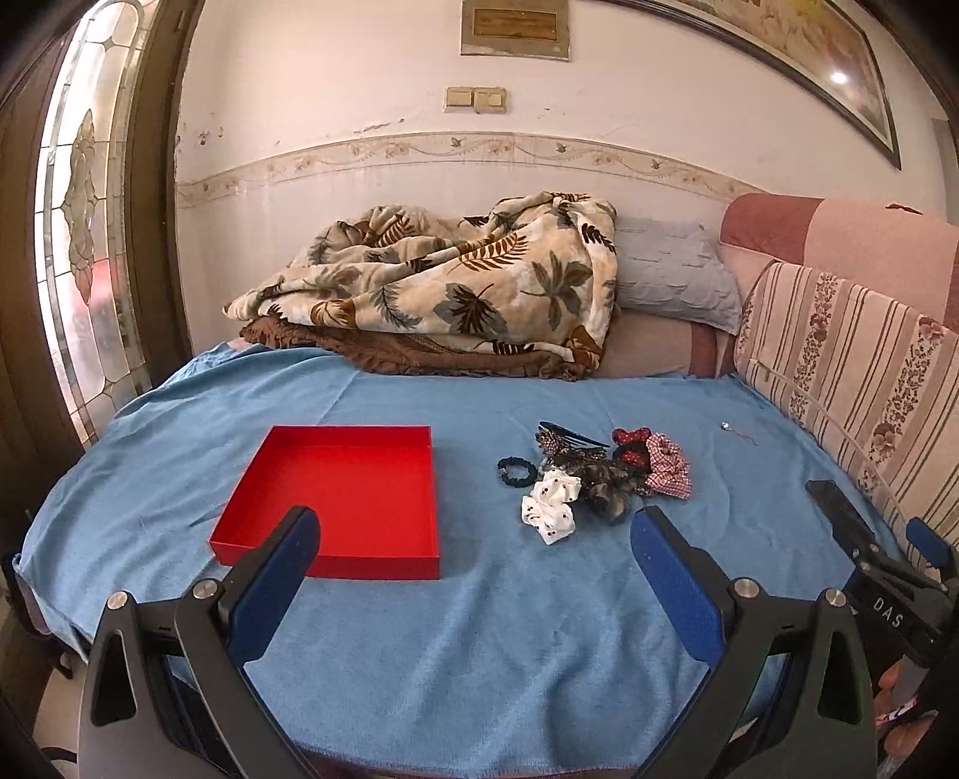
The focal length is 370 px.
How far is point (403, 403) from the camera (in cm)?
64.9
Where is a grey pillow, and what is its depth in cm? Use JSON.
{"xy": [671, 276], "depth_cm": 72.6}
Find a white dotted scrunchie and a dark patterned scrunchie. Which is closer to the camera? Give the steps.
White dotted scrunchie: at (552, 506), depth: about 35.3 cm
Dark patterned scrunchie: at (605, 489), depth: about 39.6 cm
Depths: 35.3 < 39.6
Answer: white dotted scrunchie
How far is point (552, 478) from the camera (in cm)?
40.1
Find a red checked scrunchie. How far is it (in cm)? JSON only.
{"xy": [669, 464], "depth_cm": 43.3}
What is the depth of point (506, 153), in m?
0.867
